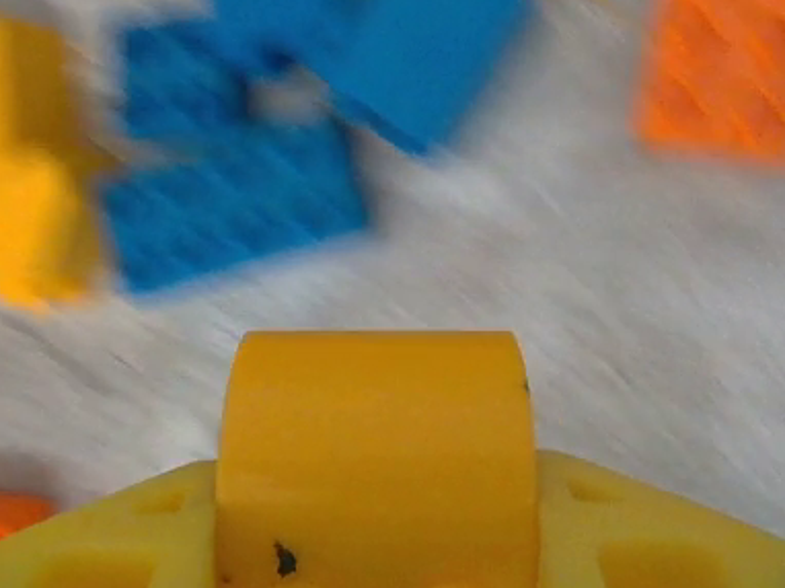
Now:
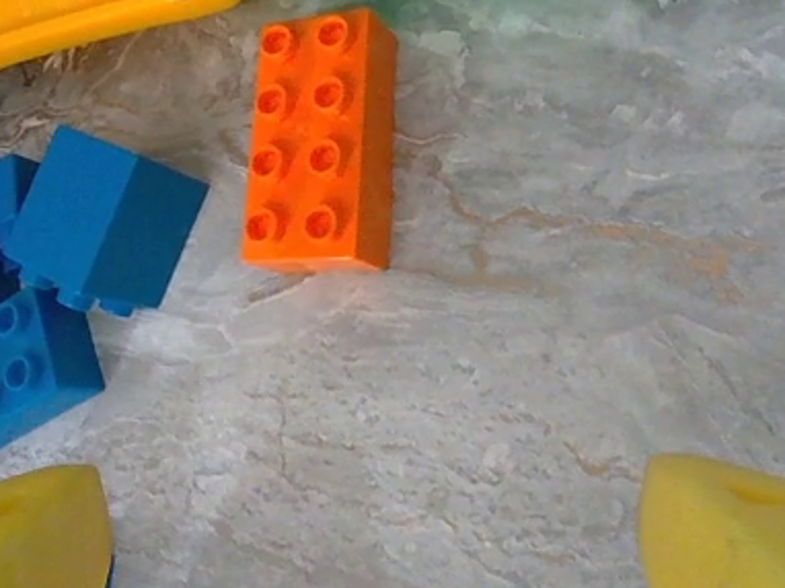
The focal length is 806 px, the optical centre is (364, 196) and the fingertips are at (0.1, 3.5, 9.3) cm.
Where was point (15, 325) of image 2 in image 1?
[299, 153]
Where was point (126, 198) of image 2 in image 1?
[481, 31]
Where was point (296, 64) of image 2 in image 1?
out of view
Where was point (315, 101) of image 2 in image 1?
out of view
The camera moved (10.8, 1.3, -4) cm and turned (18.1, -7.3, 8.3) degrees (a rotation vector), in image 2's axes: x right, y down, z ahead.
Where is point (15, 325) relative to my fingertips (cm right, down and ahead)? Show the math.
In image 1: (299, 153)
Lens distortion: small
Corrected for the turn = (299, 153) rotated by (-18.1, 7.3, -8.3) degrees = (415, 415)
Disparity in x = 415 - 15 = 400 px
Pixels from centre = 415 - 364 = 51 px
Depth = (focal length * move right - pixels from centre * move ahead) / disparity = (806 * 10.8 - 51 * (-4)) / 400 = (8704.8 - (-204)) / 400 = 8908.8 / 400 = 22.3 cm
Right of the camera = (x - centre x) * depth / focal length = (15 - 364) * 22.3 / 806 = -9.7 cm
Down from the camera = (y - centre y) * depth / focal length = (325 - 196) * 22.3 / 806 = 3.6 cm
Offset = (right, down, depth) - fingertips = (-9.7, 3.6, 22.3) - (0.1, 3.5, 9.3) = (-9.8, 0.1, 13.0) cm
Would the fingertips close on that exact spot? no
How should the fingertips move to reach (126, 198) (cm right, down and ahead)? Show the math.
In image 1: (481, 31)
Lens distortion: small
Corrected for the turn = (481, 31) rotated by (-18.1, 7.3, -8.3) degrees = (579, 264)
Disparity in x = 579 - 126 = 453 px
Pixels from centre = 579 - 364 = 215 px
Depth = (focal length * move right - pixels from centre * move ahead) / disparity = (806 * 10.8 - 215 * (-4)) / 453 = (8704.8 - (-860)) / 453 = 9564.8 / 453 = 21.1 cm
Right of the camera = (x - centre x) * depth / focal length = (126 - 364) * 21.1 / 806 = -6.2 cm
Down from the camera = (y - centre y) * depth / focal length = (198 - 196) * 21.1 / 806 = 0.1 cm
Offset = (right, down, depth) - fingertips = (-6.2, 0.1, 21.1) - (0.1, 3.5, 9.3) = (-6.3, -3.4, 11.8) cm
Would the fingertips close on that exact spot? no
